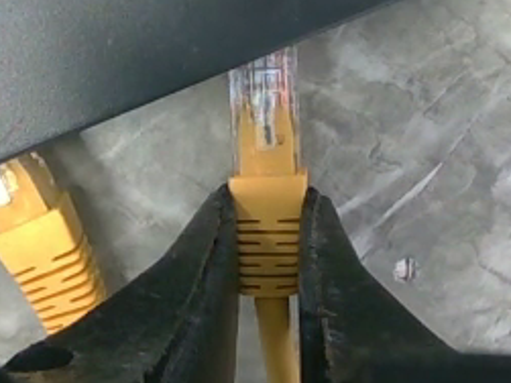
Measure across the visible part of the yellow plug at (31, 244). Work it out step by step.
Physical size: about 1.4 cm
Edge pixels: (3, 259), (78, 222)
Size in the image = sqrt((78 - 3)^2 + (259 - 222)^2) = 84 px
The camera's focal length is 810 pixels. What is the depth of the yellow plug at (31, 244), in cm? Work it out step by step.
Distance from the camera = focal length * physical size / size in the image = 810 * 1.4 / 84 = 13.5 cm
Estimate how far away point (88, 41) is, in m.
0.115
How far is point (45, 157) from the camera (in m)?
0.145
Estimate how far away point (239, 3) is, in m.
0.117
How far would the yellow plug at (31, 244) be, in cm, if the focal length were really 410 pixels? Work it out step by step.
Distance from the camera = focal length * physical size / size in the image = 410 * 1.4 / 84 = 6.8 cm
